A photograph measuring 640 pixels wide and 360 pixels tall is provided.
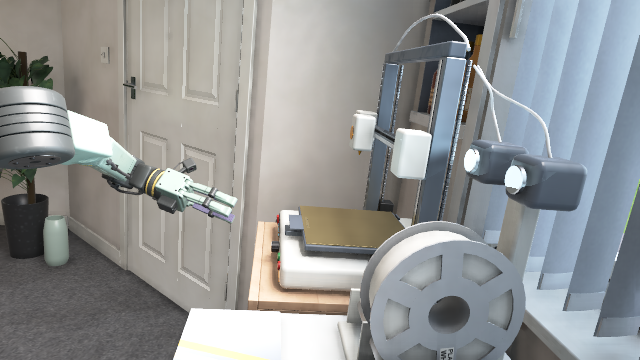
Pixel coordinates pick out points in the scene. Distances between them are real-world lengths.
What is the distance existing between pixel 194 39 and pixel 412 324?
156.1 cm

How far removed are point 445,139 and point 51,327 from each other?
1912mm

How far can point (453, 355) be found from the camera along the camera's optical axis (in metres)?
0.52

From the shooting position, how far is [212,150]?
1720 millimetres

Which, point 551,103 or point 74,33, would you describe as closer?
point 551,103

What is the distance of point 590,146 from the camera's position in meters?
0.74

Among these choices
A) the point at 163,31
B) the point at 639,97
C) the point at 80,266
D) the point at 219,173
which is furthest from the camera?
the point at 80,266

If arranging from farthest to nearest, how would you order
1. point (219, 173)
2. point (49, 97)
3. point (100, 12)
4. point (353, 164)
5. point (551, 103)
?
point (100, 12) > point (219, 173) > point (353, 164) > point (551, 103) > point (49, 97)

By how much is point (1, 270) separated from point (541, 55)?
2671mm

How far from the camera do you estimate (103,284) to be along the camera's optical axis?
2171 millimetres

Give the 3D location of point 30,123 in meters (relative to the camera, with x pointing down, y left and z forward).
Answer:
(-0.070, 0.359, 0.506)

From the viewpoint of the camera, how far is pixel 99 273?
2276 mm

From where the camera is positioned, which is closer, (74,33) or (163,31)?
(163,31)

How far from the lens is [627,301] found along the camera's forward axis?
25.49 inches

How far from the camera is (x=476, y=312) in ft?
1.68

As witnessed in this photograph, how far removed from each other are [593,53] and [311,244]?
0.65m

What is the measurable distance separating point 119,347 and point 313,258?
1347 millimetres

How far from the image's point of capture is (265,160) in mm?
1549

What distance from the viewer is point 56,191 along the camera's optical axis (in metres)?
2.74

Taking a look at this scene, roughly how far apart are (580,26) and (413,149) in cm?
41.1

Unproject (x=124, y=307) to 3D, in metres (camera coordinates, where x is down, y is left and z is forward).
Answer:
(0.623, 0.955, 1.991)

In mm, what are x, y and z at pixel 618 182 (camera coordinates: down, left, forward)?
(4, -496, 677)

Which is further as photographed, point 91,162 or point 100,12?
point 100,12
